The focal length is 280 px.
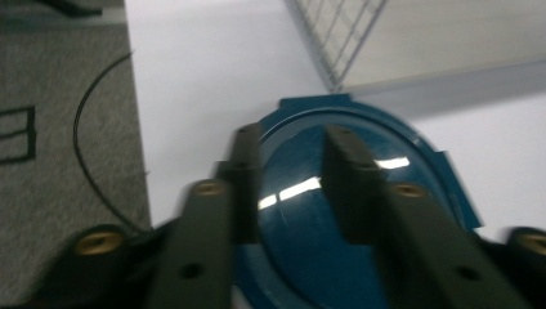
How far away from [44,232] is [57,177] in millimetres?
173

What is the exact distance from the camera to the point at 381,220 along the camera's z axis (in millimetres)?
74

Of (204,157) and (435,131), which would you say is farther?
(435,131)

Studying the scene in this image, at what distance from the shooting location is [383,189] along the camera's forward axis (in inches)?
3.05

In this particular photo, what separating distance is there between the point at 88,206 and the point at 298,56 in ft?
2.85

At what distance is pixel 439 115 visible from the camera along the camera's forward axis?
28.0cm

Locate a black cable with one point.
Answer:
(77,148)

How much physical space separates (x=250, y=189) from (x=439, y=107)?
27.4 cm

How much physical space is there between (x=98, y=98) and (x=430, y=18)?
3.521 ft

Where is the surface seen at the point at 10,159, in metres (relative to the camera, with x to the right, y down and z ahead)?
(-0.839, 0.014, 0.888)

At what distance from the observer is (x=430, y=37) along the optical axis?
312mm

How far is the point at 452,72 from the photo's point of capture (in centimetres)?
30.7

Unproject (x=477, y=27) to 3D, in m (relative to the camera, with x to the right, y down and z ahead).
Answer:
(0.245, -0.153, 0.333)

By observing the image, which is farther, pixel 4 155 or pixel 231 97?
pixel 4 155

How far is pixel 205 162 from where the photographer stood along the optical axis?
0.723ft

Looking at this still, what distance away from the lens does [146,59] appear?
25.3 centimetres

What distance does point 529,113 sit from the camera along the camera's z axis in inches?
11.96

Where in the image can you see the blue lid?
[305, 232]

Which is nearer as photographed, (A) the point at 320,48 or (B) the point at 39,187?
(A) the point at 320,48
